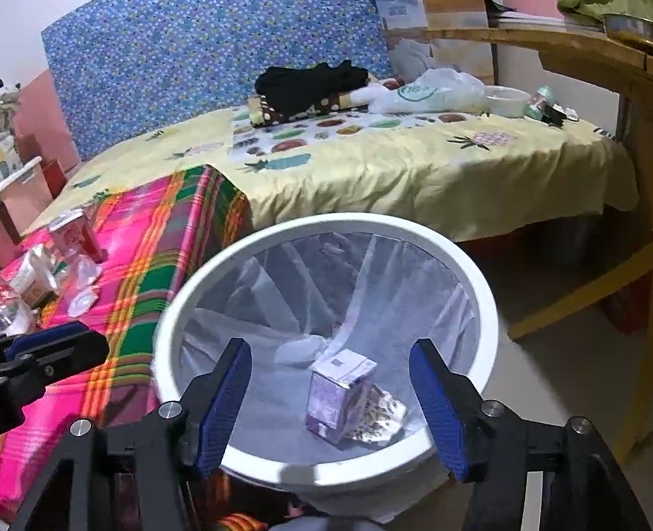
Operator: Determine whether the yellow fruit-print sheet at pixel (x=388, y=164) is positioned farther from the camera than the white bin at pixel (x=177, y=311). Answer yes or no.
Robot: Yes.
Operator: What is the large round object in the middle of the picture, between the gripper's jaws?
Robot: It is a white trash bin with a clear plastic liner.
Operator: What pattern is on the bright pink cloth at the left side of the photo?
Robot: Plaid
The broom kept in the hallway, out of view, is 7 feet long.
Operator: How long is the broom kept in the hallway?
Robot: The broom is 7 feet long.
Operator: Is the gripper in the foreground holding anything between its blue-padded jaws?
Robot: No, the jaws are open and not holding anything.
